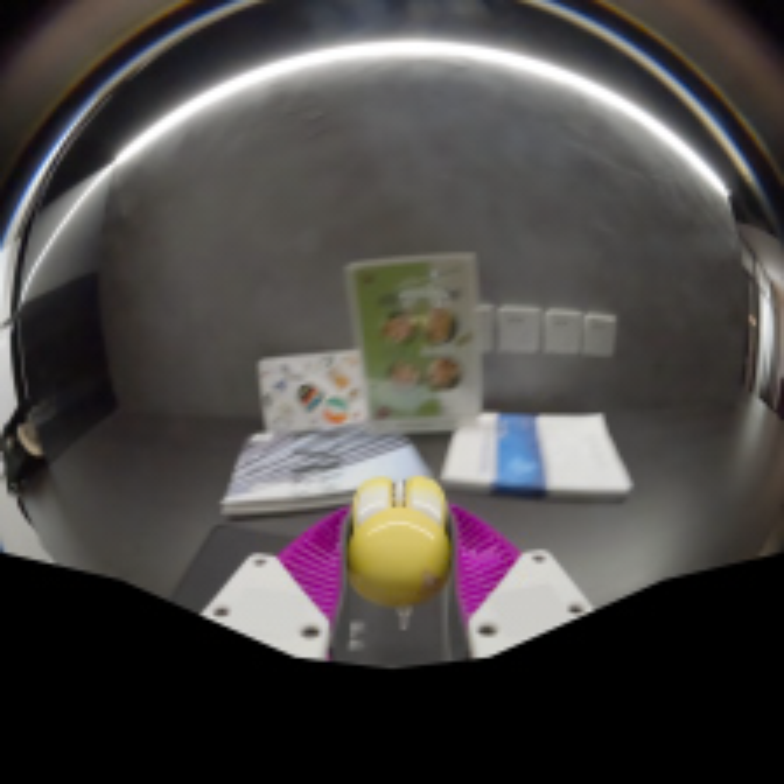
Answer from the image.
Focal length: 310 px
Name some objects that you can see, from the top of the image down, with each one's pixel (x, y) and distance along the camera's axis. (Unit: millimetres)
- white wall socket: [484, 313], 562 mm
- green picture book: [414, 316], 505 mm
- white wall socket: [519, 327], 565 mm
- white wall socket: [565, 330], 559 mm
- white wall socket: [600, 330], 548 mm
- white patterned card: [306, 390], 599 mm
- white book with blue band: [498, 453], 462 mm
- striped book: [309, 470], 458 mm

